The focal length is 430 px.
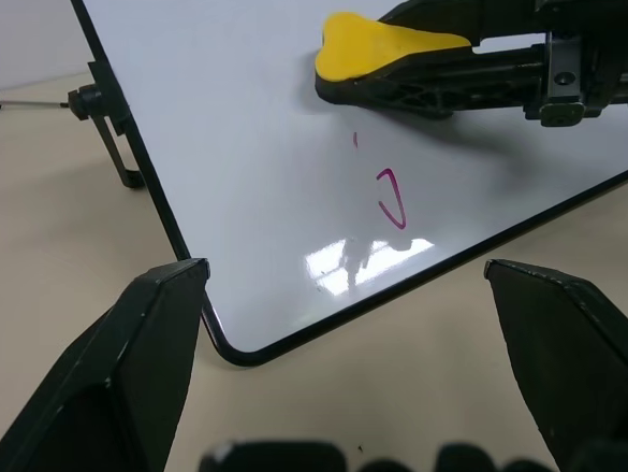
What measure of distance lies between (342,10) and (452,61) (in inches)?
3.29

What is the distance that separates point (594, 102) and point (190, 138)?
0.163 metres

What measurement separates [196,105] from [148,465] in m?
0.155

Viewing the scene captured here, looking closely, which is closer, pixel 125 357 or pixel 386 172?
pixel 125 357

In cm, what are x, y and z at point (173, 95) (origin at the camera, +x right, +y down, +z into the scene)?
(-6.2, -6.2, 18.7)

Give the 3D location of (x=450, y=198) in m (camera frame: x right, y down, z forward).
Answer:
(0.063, -0.017, 0.194)

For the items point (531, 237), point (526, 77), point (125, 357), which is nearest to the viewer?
point (125, 357)

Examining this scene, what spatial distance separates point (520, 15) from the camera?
0.592 feet

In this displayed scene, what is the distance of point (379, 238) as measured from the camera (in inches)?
7.15

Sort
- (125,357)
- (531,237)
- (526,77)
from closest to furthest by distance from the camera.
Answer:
(125,357) → (526,77) → (531,237)

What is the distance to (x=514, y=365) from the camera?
92 millimetres

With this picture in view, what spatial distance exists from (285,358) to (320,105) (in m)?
0.117

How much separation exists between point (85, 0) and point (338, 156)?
0.139 m

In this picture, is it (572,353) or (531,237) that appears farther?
(531,237)

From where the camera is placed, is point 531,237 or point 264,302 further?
point 531,237

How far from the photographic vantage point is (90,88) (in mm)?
178

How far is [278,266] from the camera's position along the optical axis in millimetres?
170

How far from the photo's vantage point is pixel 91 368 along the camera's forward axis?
61 mm

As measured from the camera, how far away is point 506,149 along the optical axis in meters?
0.209

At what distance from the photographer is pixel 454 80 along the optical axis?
0.545ft

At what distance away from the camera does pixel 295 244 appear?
17.4 centimetres

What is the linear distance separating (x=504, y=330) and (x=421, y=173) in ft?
0.363

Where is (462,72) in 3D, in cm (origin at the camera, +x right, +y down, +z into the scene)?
(5.8, -6.4, 16.4)
